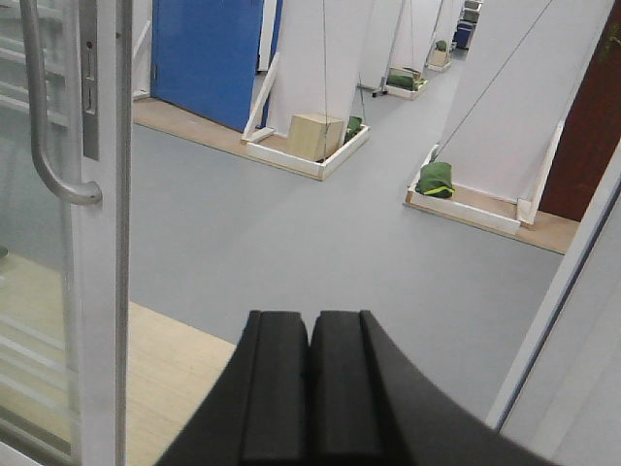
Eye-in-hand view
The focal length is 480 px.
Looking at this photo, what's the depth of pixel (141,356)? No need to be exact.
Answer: around 5 feet
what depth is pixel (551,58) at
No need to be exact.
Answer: around 9 feet
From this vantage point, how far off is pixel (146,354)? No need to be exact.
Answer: around 5 feet
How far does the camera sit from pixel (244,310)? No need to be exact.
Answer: around 6 feet
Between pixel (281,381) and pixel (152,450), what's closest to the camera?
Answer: pixel (281,381)
